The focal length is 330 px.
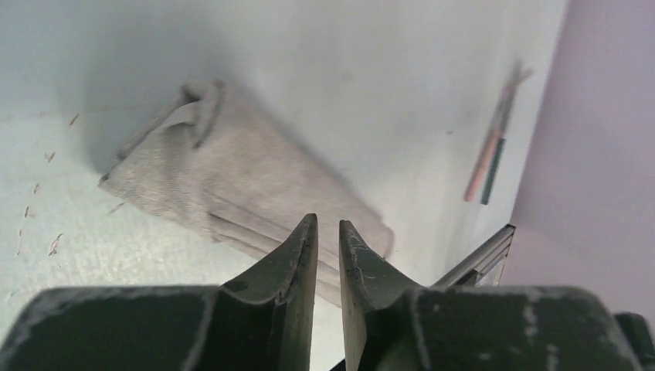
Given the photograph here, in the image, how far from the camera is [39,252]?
0.155 meters

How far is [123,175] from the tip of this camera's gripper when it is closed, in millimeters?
104

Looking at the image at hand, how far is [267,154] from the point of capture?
224 mm

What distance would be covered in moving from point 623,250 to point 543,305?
0.829m

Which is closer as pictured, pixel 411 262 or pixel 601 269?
pixel 411 262

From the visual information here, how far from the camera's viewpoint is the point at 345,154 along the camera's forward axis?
286 millimetres

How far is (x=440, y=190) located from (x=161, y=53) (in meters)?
0.369

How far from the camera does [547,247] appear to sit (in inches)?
29.22

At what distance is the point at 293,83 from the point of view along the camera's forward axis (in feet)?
0.744

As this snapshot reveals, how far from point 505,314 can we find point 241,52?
0.650ft

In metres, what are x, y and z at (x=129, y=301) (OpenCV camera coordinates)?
(-0.020, 0.011, 0.033)

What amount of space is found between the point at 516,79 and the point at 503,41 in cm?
9.5

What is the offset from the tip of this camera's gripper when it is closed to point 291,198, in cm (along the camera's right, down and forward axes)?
(-2.7, -0.9, 10.5)

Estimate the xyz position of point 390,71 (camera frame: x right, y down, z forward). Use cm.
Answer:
(5.4, -10.2, 29.4)

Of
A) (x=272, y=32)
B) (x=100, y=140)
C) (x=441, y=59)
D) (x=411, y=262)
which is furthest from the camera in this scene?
(x=411, y=262)

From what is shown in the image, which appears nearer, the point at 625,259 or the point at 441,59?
the point at 441,59

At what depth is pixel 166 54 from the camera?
16.7 cm

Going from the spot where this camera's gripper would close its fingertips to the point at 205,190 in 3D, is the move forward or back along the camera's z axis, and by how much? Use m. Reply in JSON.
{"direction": "forward", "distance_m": 0.045}

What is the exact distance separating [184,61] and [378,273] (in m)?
0.154

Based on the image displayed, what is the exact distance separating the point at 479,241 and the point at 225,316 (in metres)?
0.671

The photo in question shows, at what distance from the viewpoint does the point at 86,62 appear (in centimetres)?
14.6

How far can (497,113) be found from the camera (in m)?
0.500

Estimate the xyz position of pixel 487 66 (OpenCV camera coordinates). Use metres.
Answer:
(0.206, -0.156, 0.428)

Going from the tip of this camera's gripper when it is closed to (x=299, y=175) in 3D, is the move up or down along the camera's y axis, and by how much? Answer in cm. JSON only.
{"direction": "up", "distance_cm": 2.7}

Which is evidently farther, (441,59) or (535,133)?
(535,133)

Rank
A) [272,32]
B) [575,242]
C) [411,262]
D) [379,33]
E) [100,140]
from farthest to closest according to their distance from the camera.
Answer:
[575,242], [411,262], [379,33], [272,32], [100,140]

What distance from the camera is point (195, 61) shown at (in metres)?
0.178
